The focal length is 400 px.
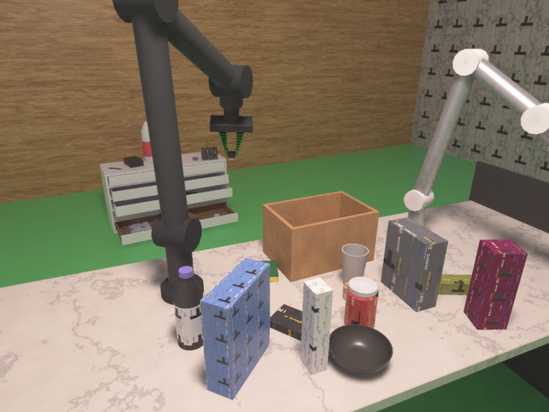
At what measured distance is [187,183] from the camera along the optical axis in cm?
292.3

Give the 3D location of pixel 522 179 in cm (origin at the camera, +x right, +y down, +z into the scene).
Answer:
(95.4, -10.2, 153.9)

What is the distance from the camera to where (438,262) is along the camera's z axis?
100.0 centimetres

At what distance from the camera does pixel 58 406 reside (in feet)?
2.510

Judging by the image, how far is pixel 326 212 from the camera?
1375 mm

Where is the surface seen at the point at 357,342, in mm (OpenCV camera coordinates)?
(191, 314, 918)

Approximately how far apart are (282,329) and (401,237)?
15.40 inches

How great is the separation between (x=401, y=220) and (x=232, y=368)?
0.608 m

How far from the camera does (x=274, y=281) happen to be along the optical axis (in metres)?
1.162

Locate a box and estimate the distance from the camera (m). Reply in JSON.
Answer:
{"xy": [494, 283], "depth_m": 0.926}

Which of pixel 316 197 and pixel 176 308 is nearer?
pixel 176 308

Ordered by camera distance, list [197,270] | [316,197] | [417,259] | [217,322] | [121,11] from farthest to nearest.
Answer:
[316,197] > [197,270] > [417,259] > [121,11] > [217,322]

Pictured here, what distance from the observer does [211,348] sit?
75.3 centimetres

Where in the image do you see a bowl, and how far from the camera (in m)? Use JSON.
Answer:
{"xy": [360, 349], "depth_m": 0.907}

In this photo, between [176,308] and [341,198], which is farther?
[341,198]

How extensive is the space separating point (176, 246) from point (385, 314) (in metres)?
0.559

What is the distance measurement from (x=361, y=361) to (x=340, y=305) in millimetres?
204

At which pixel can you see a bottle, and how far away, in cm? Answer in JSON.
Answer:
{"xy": [188, 310], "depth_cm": 86.3}

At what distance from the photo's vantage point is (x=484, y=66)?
3.538 feet

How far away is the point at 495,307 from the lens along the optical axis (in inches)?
37.46
